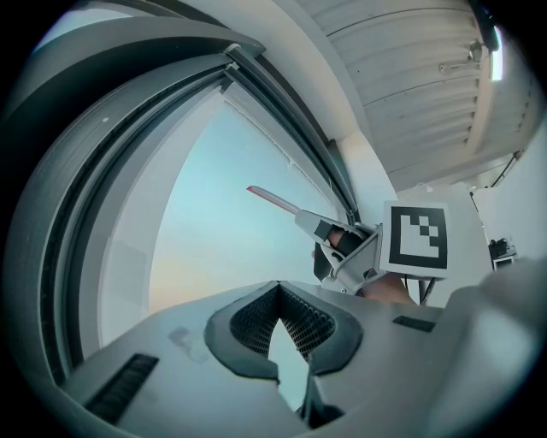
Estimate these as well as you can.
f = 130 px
Q1. which is nearer, pixel [167, 182] or pixel [251, 312]
A1. pixel [251, 312]

Q2. Assess if pixel [290, 189] is at a larger distance from the camera than pixel [183, 166].
A2. yes

Q3. State how much farther from the camera pixel [328, 128] is than pixel [371, 243].
A3. 82.0 cm

Q4. In this picture, how far from the camera is pixel [210, 172]?
A4. 18.1 cm

Q5. How far are pixel [371, 243] and pixel [183, 166] from each other?
A5. 23.2 cm

